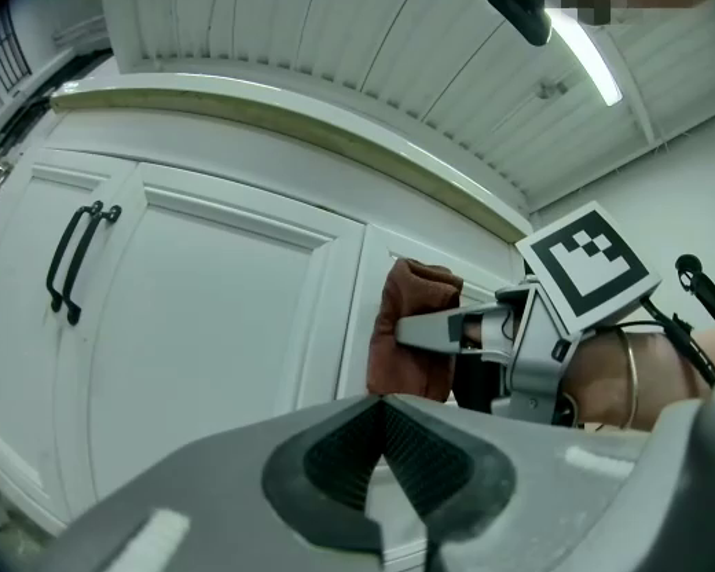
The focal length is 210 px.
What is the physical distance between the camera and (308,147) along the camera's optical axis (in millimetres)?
244

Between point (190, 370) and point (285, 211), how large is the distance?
179mm

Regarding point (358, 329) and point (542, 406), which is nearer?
point (542, 406)

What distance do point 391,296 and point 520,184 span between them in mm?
3266

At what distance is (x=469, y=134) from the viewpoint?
71.88 inches

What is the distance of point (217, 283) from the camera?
177 millimetres

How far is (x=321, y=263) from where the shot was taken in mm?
211

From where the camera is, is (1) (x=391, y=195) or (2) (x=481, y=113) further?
(2) (x=481, y=113)

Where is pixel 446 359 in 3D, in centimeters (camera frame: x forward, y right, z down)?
(16.5, 7.7, 6.5)

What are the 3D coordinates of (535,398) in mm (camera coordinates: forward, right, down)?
(88, 105, 67)

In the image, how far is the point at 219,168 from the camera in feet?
0.65

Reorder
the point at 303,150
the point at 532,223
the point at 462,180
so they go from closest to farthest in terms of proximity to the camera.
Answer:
the point at 303,150 < the point at 462,180 < the point at 532,223

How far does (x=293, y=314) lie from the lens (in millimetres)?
193

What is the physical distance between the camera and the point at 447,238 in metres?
0.29

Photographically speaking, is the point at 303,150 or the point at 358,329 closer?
the point at 358,329

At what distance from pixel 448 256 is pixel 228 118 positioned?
355mm

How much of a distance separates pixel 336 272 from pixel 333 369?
95 mm

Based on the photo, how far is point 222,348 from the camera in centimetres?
16.5

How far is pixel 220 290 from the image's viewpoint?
176 mm

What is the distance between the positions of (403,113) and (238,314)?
8.633ft

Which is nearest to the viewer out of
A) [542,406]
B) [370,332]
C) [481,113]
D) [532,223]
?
[542,406]

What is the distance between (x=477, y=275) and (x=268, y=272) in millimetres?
277

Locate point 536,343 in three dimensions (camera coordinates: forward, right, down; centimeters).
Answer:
(8.7, 9.8, 3.1)
